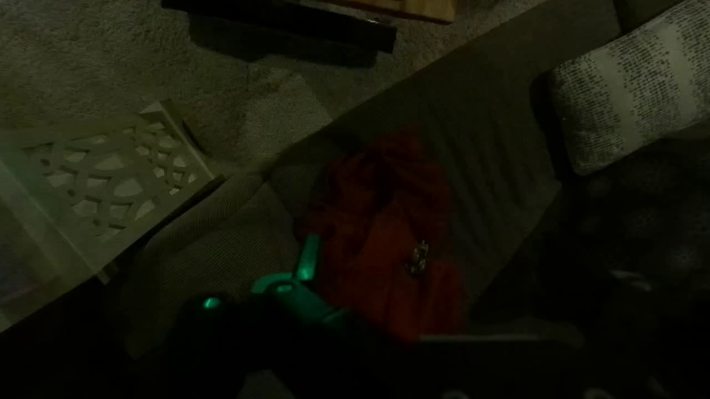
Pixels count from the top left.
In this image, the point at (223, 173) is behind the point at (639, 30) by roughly 21.2 inches.
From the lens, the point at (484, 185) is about 37.1 inches away.
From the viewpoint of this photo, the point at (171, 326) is 26.9 inches away.
